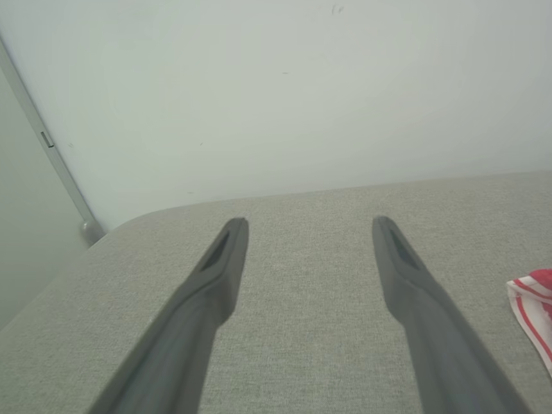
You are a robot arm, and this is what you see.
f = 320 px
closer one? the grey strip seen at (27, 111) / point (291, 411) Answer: Point (291, 411)
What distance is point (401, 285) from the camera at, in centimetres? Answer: Around 7.4 centimetres
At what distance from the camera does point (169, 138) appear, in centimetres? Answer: Around 71.1 centimetres
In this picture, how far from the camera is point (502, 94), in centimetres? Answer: Around 51.9 centimetres
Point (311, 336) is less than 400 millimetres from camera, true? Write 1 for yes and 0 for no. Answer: 1
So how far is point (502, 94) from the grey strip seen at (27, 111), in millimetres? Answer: Around 951 millimetres
